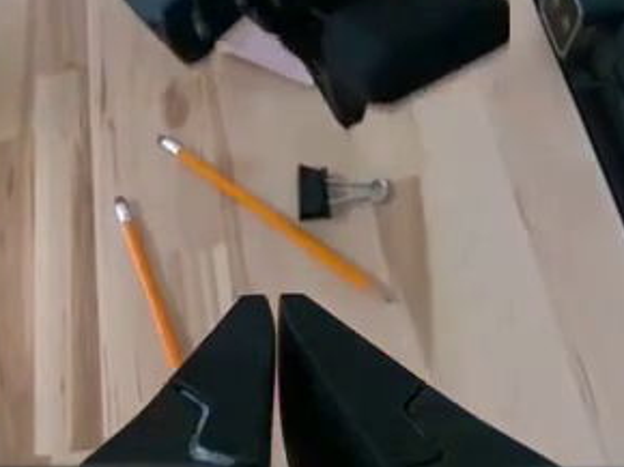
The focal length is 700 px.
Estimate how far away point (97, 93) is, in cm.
51.9
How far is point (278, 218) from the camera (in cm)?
44.2
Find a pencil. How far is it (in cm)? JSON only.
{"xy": [119, 203], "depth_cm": 47.6}
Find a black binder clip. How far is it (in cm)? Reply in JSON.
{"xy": [325, 192], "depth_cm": 44.4}
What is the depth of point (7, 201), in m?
0.501
